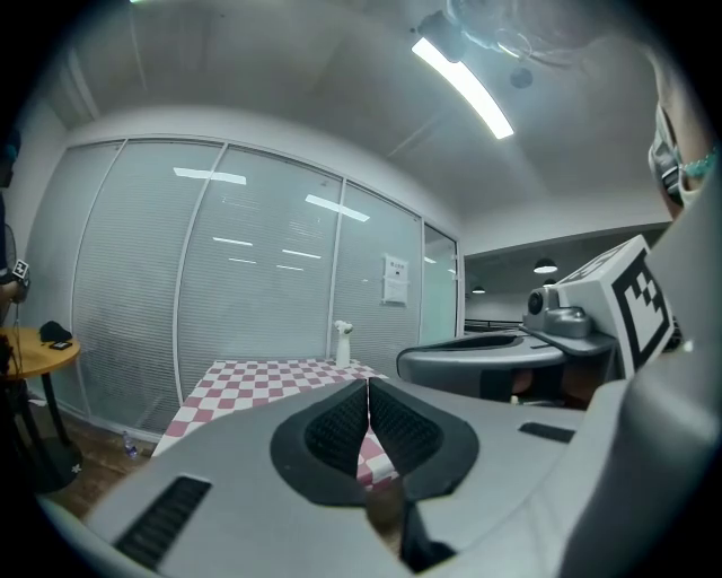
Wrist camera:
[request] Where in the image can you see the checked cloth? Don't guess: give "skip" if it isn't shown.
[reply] x=260, y=378
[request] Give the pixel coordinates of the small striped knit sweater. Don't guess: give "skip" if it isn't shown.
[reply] skip
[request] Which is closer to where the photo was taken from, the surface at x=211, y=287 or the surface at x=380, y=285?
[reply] Of the surface at x=211, y=287 and the surface at x=380, y=285, nearest the camera position is the surface at x=211, y=287.
